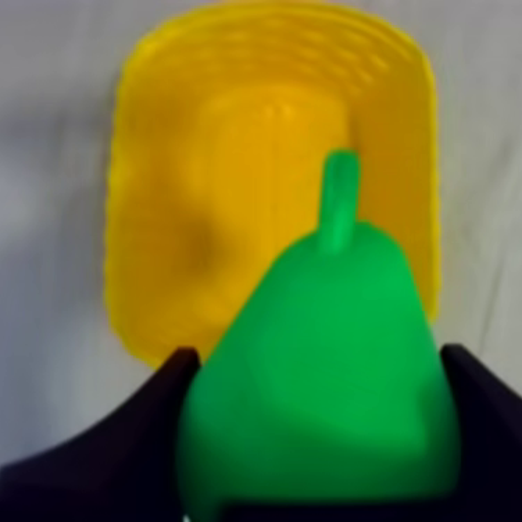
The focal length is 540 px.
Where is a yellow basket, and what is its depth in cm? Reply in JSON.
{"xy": [270, 82], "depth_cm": 38.9}
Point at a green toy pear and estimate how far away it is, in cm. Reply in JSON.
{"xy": [318, 425], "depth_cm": 9.9}
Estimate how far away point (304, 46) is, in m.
0.34
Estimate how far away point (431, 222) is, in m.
0.31
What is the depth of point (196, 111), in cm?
38.4
